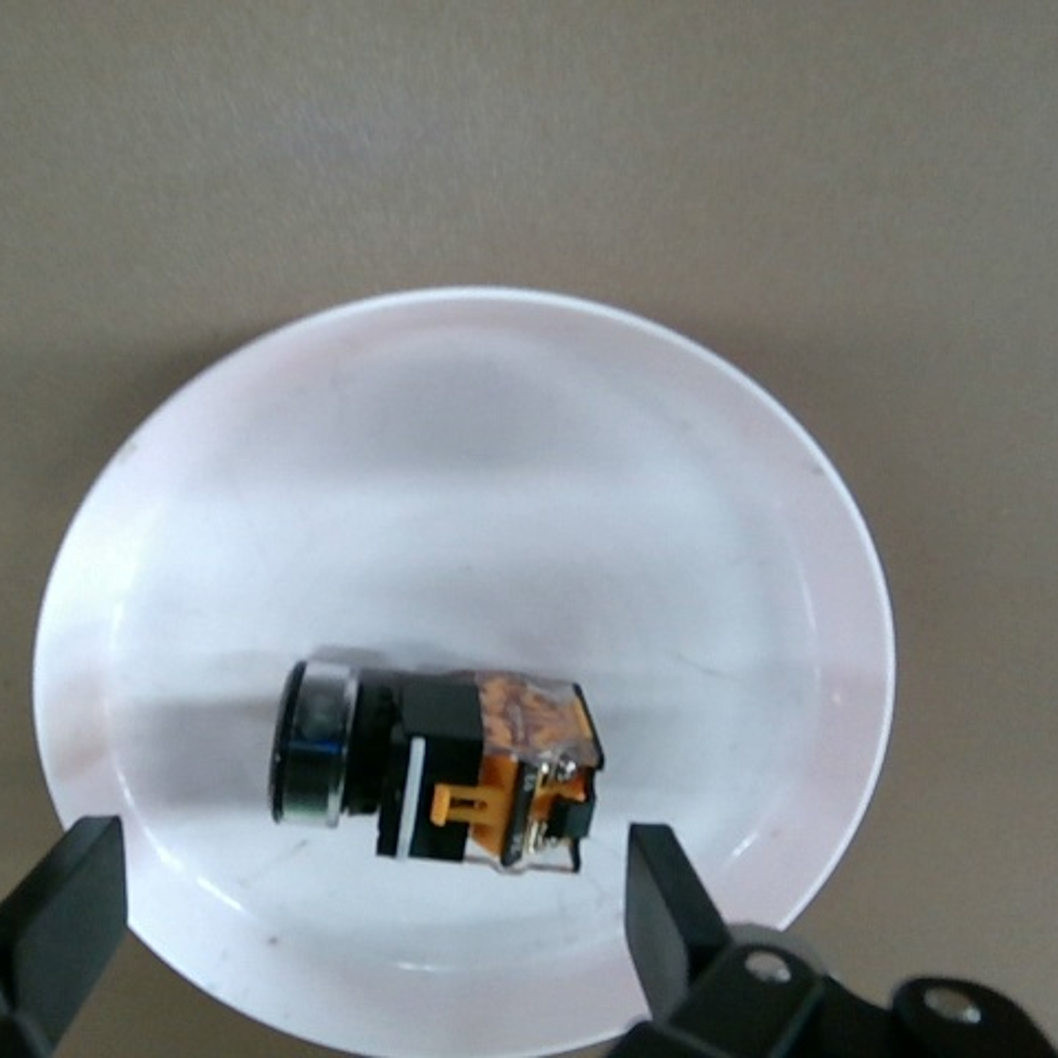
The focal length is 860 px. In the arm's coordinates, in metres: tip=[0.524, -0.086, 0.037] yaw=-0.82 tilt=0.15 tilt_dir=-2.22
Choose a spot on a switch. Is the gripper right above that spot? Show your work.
Switch: at (439, 763)
Going straight down, the gripper lands at: (384, 824)
Error right in the picture ≈ 0.012 m
Error up in the picture ≈ 0.012 m
Picture right, in the arm's axes = (cos(yaw), sin(yaw)) = (cos(-0.82), sin(-0.82)) = (0.682, -0.731)
Picture up, in the arm's axes = (-sin(yaw), cos(yaw)) = (0.731, 0.682)
Move = error right × picture right + error up × picture up = 0.012 × (0.682, -0.731) + 0.012 × (0.731, 0.682) = (0.017, -0.001) m
Target = tip + move = (0.524, -0.086) + (0.017, -0.001) = (0.541, -0.087) m
Length of the move = √(0.017² + (-0.001)²) = 0.017 m
Lined up (within 0.02 m)? 0.017 < 0.02, so yes
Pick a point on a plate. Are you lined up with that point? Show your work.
Plate: at (613, 510)
Going straight down, the gripper lands at: (384, 824)
Error right in the picture ≈ 0.052 m
Error up in the picture ≈ 0.054 m
Picture right, in the arm's axes = (cos(yaw), sin(yaw)) = (cos(-0.82), sin(-0.82)) = (0.682, -0.731)
Picture up, in the arm's axes = (-sin(yaw), cos(yaw)) = (0.731, 0.682)
Move = error right × picture right + error up × picture up = 0.052 × (0.682, -0.731) + 0.054 × (0.731, 0.682) = (0.075, -0.001) m
Target = tip + move = (0.524, -0.086) + (0.075, -0.001) = (0.599, -0.087) m
Length of the move = √(0.075² + (-0.001)²) = 0.075 m
Lined up (within 0.02 m)? 0.075 ≥ 0.02, so no
